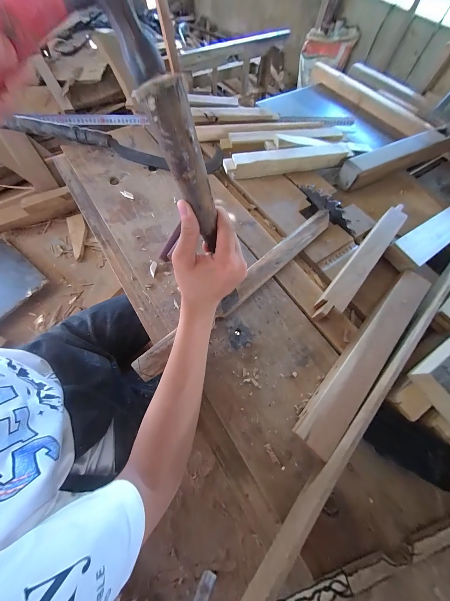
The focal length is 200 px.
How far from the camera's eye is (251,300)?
0.346 meters

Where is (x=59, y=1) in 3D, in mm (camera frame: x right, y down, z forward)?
(-118, -214, 144)

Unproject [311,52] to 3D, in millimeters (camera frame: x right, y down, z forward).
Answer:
(767, -2204, 1790)

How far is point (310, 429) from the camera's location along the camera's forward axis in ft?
0.811

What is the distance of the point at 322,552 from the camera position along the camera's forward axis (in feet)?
0.762

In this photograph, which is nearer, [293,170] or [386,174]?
[293,170]

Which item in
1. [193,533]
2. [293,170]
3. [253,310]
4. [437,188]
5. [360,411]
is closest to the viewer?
[360,411]

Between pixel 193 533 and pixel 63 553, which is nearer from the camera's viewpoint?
pixel 63 553

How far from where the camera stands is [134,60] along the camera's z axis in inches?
6.19

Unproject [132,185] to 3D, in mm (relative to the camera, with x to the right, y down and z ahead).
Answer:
(-204, -255, 445)

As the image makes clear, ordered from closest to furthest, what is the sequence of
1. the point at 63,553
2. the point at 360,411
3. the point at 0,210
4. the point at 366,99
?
the point at 63,553
the point at 360,411
the point at 366,99
the point at 0,210

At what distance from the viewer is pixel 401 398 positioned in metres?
0.264

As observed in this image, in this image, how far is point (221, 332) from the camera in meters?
0.321

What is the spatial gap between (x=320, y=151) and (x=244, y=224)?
271 millimetres

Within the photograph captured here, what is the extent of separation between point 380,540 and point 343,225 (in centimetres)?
47.5

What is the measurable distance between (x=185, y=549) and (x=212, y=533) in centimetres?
12.4

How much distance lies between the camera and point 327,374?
30.2 cm

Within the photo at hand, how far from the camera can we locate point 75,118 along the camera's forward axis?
51.3 cm

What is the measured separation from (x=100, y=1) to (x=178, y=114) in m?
0.086

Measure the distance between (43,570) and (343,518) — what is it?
296 millimetres

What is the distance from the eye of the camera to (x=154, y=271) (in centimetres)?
35.3

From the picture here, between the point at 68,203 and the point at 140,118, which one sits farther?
the point at 68,203

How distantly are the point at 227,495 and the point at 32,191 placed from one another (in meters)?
2.281
